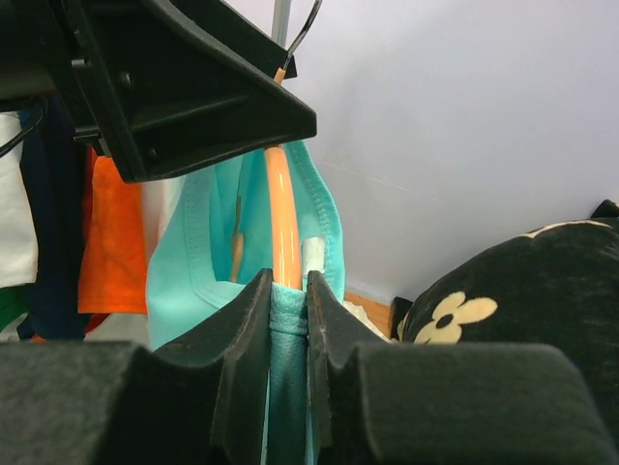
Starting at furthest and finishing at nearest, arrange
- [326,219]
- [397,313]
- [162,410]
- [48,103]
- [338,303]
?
[397,313] → [48,103] → [326,219] → [338,303] → [162,410]

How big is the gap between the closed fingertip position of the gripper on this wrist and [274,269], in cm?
1.3

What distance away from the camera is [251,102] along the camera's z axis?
156 mm

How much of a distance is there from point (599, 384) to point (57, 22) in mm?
389

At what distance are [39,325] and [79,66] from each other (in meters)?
0.33

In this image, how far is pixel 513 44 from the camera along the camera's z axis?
535 millimetres

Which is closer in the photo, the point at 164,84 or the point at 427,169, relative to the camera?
the point at 164,84

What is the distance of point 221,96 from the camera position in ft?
0.49

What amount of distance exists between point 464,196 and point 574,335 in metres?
0.36

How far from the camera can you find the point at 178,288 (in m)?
0.20

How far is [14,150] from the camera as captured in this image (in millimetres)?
292

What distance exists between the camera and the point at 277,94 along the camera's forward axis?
0.16 meters

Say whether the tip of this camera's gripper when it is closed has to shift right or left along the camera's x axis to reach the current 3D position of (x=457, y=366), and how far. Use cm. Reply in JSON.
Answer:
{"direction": "right", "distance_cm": 2.0}

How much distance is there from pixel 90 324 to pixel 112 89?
1.363 feet

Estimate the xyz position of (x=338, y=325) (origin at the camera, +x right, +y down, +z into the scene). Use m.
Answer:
(0.007, 0.023, 0.090)

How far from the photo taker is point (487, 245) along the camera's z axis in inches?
26.72

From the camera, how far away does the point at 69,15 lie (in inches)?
5.05

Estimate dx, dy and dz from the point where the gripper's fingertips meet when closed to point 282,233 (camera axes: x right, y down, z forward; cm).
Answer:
(-0.3, -1.8, -0.6)

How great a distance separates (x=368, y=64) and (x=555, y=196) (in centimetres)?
37.0

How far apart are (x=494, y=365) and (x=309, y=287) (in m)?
0.09

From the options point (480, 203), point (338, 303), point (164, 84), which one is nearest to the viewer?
point (338, 303)

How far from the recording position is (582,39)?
508mm

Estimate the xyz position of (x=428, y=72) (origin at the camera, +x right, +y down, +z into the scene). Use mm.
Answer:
(192, -248, 587)

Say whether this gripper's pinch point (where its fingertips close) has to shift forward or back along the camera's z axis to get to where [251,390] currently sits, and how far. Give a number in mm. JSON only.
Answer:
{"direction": "back", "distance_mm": 66}

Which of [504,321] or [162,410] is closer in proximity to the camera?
[162,410]

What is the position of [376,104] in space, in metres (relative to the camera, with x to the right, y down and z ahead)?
(0.118, -0.213, 0.635)

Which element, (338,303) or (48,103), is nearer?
(338,303)
